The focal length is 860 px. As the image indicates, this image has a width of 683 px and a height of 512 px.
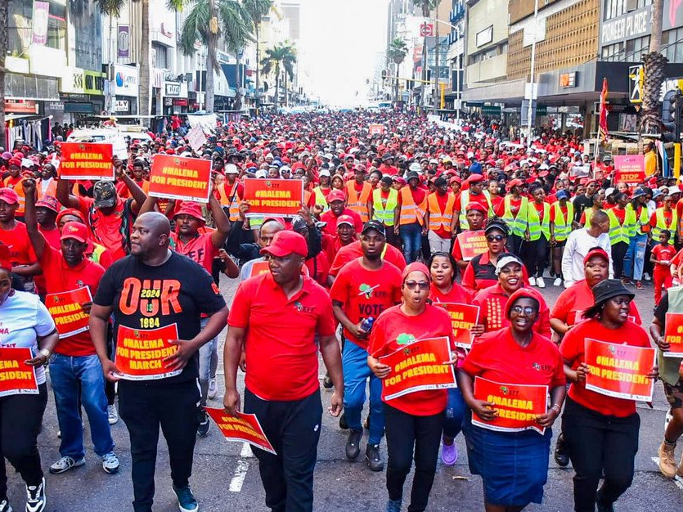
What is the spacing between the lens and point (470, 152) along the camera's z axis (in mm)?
30687

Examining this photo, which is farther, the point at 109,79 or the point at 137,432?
the point at 109,79

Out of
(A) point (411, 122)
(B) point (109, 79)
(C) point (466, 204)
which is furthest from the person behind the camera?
(A) point (411, 122)

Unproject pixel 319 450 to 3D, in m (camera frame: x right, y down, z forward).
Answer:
(-0.17, 1.49, 6.56)

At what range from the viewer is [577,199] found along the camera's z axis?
1336cm

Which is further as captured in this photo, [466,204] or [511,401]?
[466,204]

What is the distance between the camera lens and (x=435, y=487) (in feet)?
19.5

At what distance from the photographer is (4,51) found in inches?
874

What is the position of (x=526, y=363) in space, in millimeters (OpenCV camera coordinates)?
(1044, 607, 4821)

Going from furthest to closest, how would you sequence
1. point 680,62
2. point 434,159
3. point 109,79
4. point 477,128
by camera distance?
point 477,128
point 109,79
point 680,62
point 434,159

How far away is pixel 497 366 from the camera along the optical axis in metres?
4.83

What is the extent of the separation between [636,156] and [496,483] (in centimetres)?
1269

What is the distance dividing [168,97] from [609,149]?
4844cm

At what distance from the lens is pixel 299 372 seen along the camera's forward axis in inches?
185

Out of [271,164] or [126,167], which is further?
[271,164]

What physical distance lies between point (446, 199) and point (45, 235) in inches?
282

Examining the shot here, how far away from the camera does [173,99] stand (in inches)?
2746

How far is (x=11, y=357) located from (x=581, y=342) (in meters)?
3.35

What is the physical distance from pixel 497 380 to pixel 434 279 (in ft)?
4.75

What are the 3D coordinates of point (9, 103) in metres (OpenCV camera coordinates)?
(-12.48, -5.73, 32.36)

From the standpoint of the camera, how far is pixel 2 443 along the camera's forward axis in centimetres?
505

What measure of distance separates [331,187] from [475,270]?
21.5 feet

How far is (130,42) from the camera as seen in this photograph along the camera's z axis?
5857 cm
